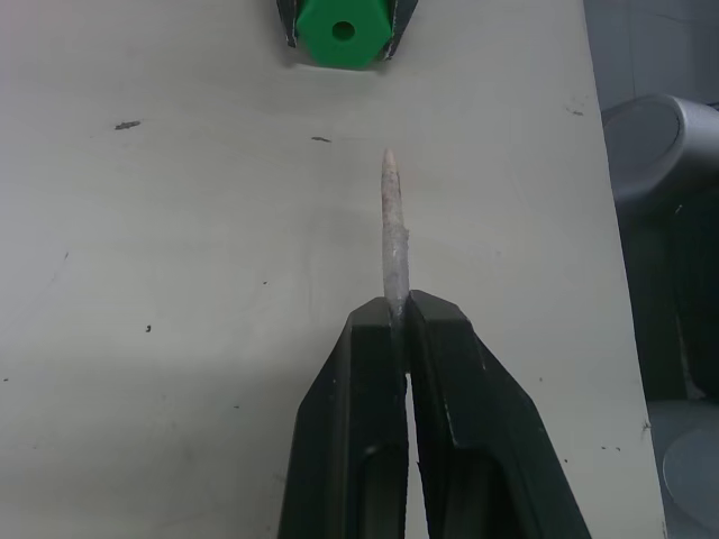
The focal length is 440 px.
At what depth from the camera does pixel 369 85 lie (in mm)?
156

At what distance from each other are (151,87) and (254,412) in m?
0.11

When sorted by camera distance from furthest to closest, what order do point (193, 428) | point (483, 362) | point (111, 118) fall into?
point (111, 118) > point (193, 428) > point (483, 362)

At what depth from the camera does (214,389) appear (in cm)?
11.2

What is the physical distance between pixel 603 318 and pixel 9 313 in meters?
0.17

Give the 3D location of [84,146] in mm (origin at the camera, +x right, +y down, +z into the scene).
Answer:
(-85, -38, 135)

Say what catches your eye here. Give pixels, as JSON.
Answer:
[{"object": "lace", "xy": [392, 240]}]

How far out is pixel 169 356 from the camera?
11.3 cm

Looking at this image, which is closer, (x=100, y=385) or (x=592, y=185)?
(x=100, y=385)

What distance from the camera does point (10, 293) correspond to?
4.54 inches

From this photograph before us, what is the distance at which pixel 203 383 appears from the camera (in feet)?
0.37

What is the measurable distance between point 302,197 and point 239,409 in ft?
0.21

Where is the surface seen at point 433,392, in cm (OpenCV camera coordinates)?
(1.1, 1.8, 6.5)

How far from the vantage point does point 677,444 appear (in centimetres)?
25.8

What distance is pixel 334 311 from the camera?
0.12 metres

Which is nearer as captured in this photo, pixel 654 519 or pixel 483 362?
pixel 483 362

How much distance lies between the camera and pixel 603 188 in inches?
5.98

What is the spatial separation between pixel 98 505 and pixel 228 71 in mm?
133
